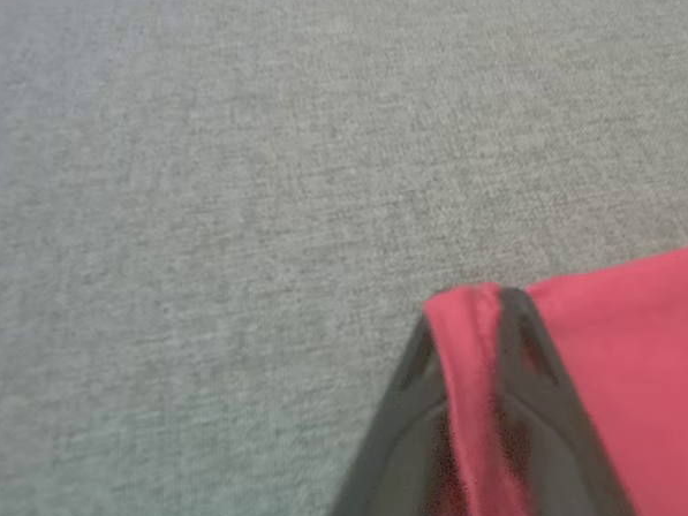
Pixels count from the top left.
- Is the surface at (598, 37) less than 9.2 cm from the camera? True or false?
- false
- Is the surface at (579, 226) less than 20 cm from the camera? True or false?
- true
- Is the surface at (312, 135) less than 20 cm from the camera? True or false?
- true
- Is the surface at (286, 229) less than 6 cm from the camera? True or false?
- false
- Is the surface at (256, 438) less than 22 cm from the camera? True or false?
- true
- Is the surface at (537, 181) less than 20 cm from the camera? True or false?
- true
